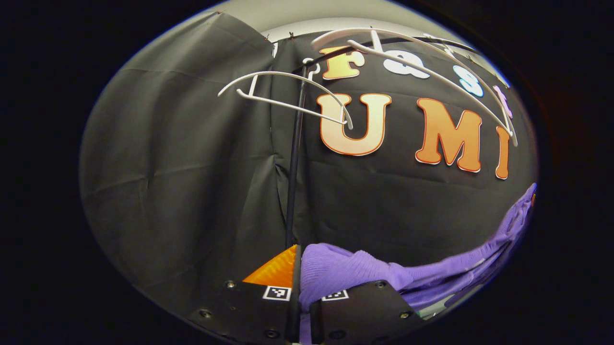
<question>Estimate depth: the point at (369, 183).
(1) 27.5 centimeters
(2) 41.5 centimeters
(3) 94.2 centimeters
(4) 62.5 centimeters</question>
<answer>(4) 62.5 centimeters</answer>
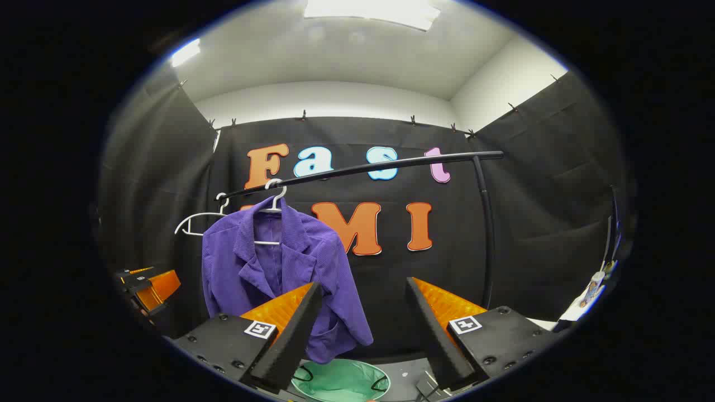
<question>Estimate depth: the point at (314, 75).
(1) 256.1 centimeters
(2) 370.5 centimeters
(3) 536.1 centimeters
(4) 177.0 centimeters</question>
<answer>(4) 177.0 centimeters</answer>
